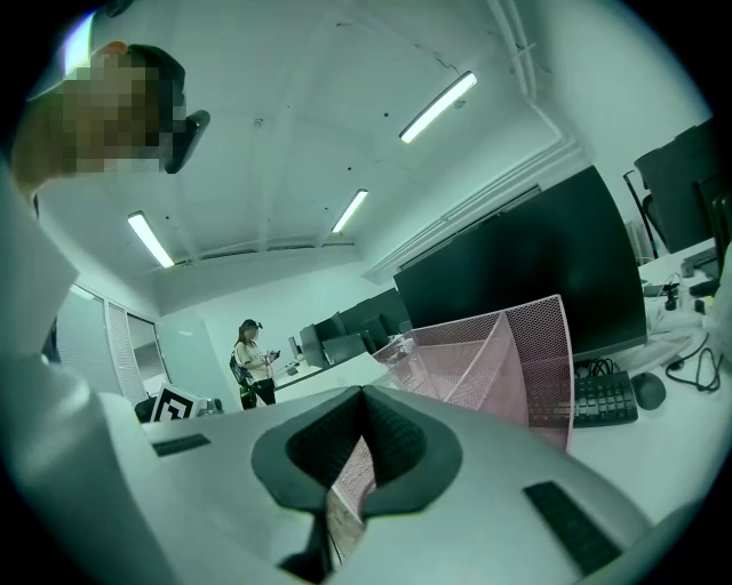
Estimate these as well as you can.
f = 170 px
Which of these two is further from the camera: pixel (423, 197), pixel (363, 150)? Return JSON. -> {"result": "pixel (423, 197)"}
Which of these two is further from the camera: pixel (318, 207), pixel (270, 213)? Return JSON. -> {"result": "pixel (318, 207)"}
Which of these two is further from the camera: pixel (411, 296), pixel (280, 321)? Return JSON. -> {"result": "pixel (280, 321)"}
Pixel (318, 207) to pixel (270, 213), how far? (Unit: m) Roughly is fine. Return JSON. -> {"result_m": 0.9}
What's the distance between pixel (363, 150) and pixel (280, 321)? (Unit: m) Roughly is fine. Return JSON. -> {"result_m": 3.2}
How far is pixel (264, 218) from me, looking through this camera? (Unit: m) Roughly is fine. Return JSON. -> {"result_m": 2.6}
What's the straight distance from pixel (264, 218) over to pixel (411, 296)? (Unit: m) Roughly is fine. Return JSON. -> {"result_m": 3.1}
